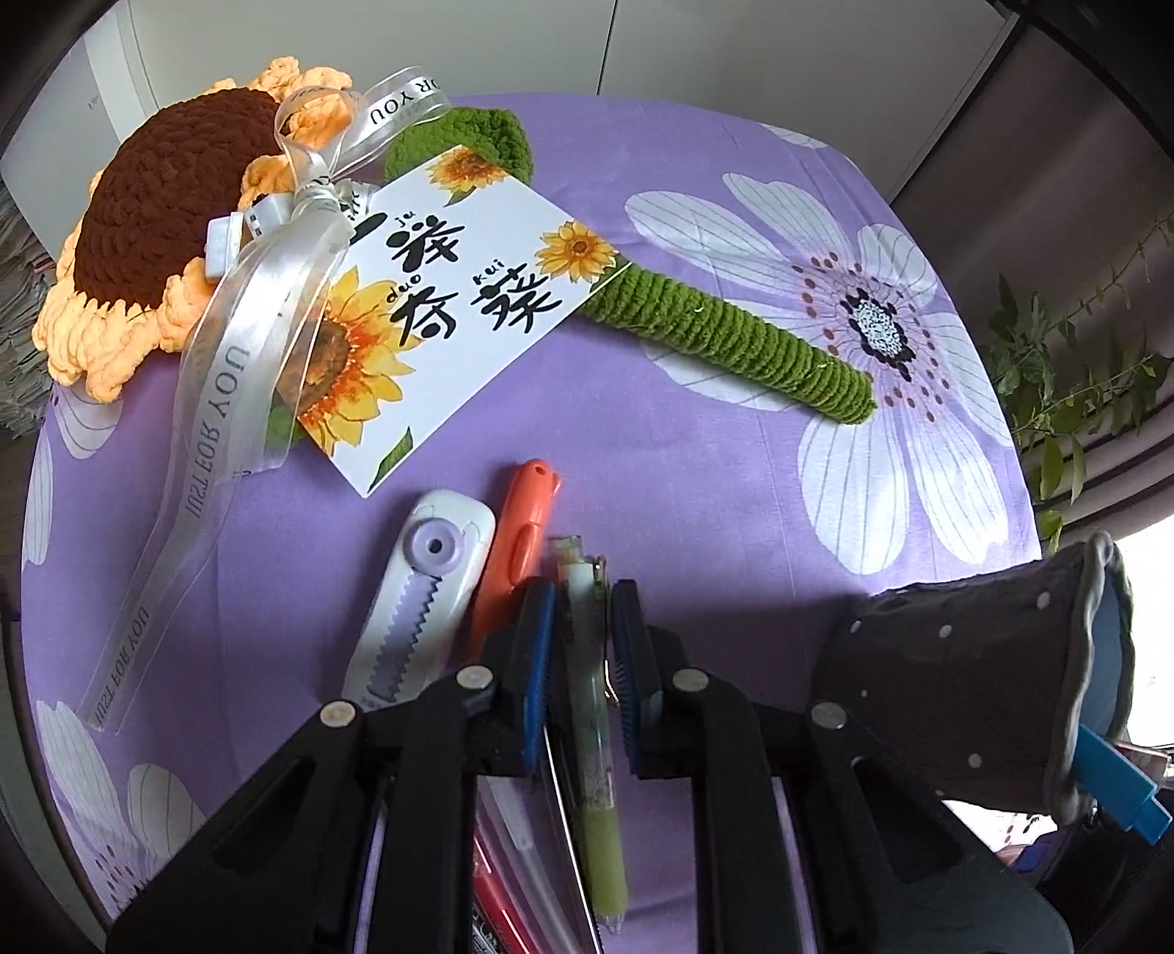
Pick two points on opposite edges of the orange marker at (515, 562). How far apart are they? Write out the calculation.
Actual size: about 1.4 cm
Endpoints: (488, 554), (537, 569)
Size in pixels = sqrt((537 - 488)^2 + (569 - 554)^2) = 51 px
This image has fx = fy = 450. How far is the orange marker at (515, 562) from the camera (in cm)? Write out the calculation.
Distance from the camera = focal length * actual size / size in pixels = 450 * 1.4 / 51 = 12.4 cm
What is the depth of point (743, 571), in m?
0.14
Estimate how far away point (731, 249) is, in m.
0.19
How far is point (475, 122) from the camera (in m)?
0.16
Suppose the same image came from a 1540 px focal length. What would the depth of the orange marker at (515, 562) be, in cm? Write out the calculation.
Distance from the camera = focal length * actual size / size in pixels = 1540 * 1.4 / 51 = 42.3 cm
